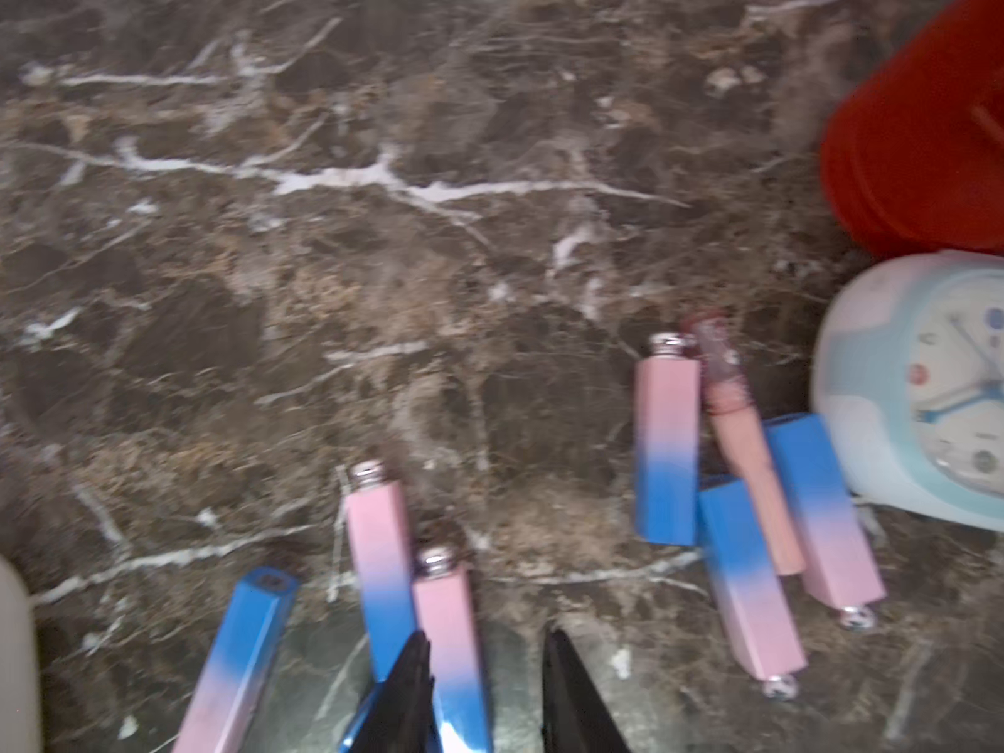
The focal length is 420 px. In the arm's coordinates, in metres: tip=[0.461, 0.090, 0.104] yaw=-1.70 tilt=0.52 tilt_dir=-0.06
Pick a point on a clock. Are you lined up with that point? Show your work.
Clock: pixel (950, 380)
Going straight down, the gripper lands at: (493, 512)
Error right in the image: about 0.168 m
Error up in the image: about 0.055 m
Image right, in the arm's axes = (cos(yaw), sin(yaw)) = (cos(-1.70), sin(-1.70)) = (-0.129, -0.992)
Image up, in the arm's axes = (-sin(yaw), cos(yaw)) = (0.992, -0.129)
Move = error right * image right + error up * image up = 0.168 * (-0.129, -0.992) + 0.055 * (0.992, -0.129) = (0.033, -0.174) m
Target = tip + move = (0.461, 0.090) + (0.033, -0.174) = (0.494, -0.084) m
Length of the move = sqrt(0.033^2 + (-0.174)^2) = 0.177 m
Lined up (within 0.02 m)? 0.177 >= 0.02, so no
